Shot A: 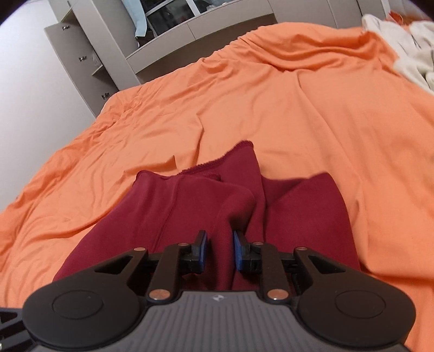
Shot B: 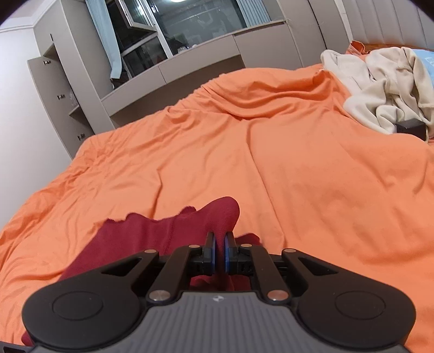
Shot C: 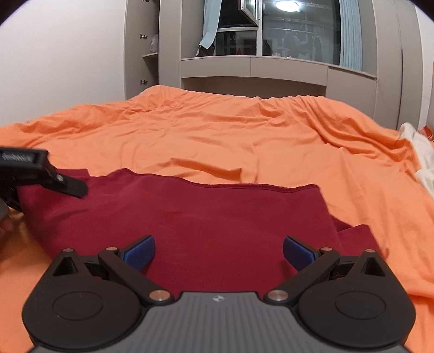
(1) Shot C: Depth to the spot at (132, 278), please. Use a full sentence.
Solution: The spot at (132, 278) sits 68 mm from the camera.
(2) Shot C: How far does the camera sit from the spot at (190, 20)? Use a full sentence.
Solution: The distance from the camera to the spot at (190, 20) is 1550 mm.
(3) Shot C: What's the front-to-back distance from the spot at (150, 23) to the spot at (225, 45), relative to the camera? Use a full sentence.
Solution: Relative to the camera, the spot at (225, 45) is deeper than the spot at (150, 23) by 425 mm.
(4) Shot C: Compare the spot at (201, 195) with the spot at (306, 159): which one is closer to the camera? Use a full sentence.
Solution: Between the spot at (306, 159) and the spot at (201, 195), the nearer to the camera turns out to be the spot at (201, 195).
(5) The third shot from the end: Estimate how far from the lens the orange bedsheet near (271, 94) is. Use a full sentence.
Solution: The orange bedsheet near (271, 94) lies at roughly 407 mm from the camera.
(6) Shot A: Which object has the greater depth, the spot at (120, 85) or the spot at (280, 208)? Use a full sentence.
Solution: Of the spot at (120, 85) and the spot at (280, 208), the more distant from the viewpoint is the spot at (120, 85).
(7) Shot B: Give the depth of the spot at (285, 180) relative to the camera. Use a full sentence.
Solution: The distance between the lens and the spot at (285, 180) is 282 mm.
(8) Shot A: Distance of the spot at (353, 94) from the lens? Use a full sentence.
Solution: The spot at (353, 94) lies at roughly 239 mm from the camera.
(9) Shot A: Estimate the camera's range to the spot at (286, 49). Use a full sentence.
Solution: The spot at (286, 49) sits 521 mm from the camera.
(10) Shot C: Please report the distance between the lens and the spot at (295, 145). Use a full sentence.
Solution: The spot at (295, 145) appears at a camera distance of 590 mm.
